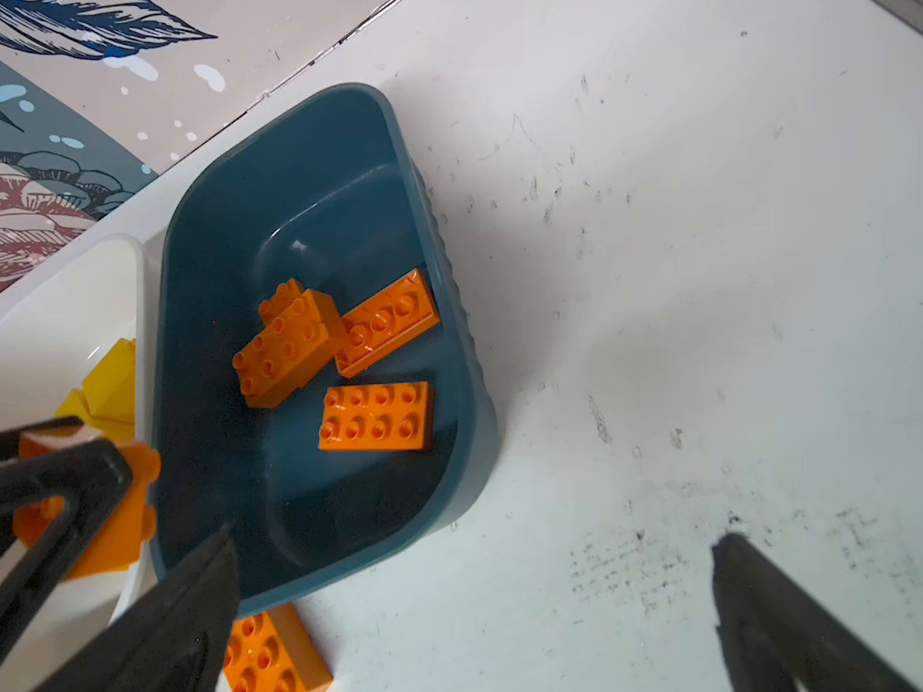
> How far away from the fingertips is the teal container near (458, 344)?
Approximately 100 mm
